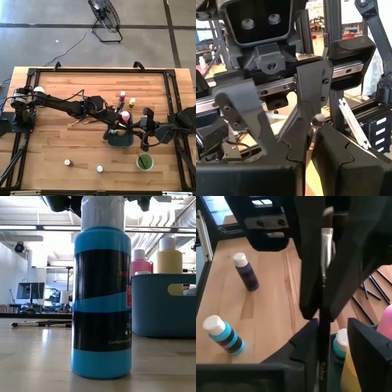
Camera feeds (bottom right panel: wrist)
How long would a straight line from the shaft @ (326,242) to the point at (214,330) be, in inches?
10.5
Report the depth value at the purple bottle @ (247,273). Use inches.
17.0
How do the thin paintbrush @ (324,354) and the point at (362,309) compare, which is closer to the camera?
thin paintbrush @ (324,354)
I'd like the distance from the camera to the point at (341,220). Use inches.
4.5
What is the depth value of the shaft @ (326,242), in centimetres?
9.1
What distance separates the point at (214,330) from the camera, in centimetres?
29.9
